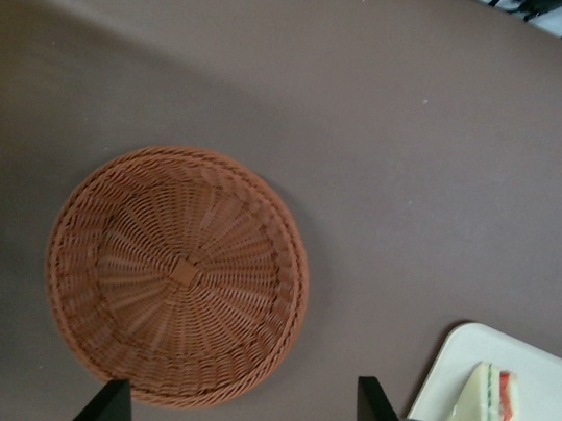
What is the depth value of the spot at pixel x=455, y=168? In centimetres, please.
about 47cm
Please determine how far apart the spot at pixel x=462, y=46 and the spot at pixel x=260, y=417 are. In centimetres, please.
about 51cm
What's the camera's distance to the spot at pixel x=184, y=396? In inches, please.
about 18in
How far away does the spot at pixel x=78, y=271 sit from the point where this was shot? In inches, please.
about 19in
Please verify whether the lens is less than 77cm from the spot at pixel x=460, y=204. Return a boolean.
true
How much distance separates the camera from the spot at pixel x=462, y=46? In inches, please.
about 18in
